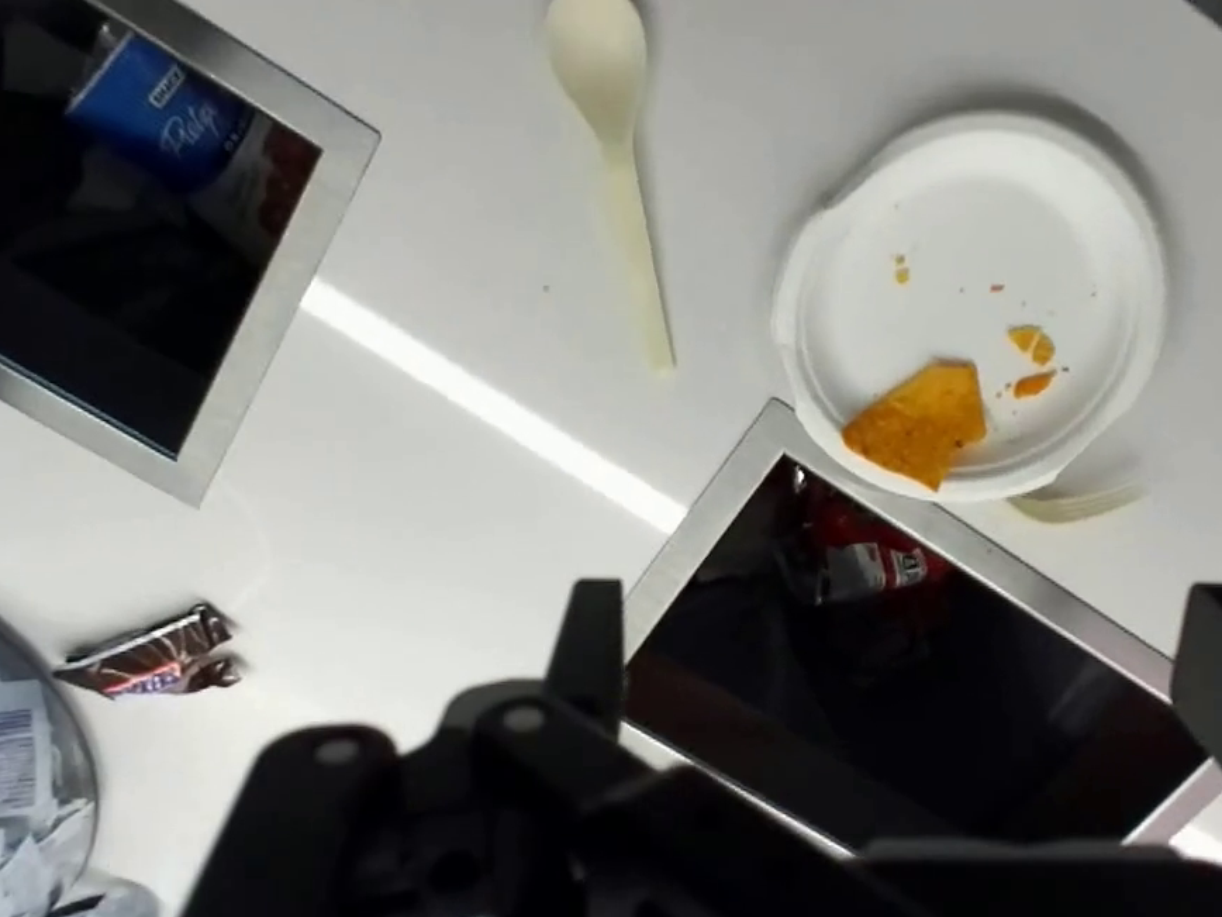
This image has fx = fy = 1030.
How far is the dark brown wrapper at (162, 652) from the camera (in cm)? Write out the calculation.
True size ~ 8.1 cm
Endpoints: (53, 671), (228, 641)
Apparent size = sqrt((228 - 53)**2 + (671 - 641)**2) = 178 px
Distance = focal length * true size / apparent size = 1030 * 8.1 / 178 = 46.9 cm
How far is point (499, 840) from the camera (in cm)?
11.4
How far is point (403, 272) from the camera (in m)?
0.413
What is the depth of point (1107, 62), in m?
0.375
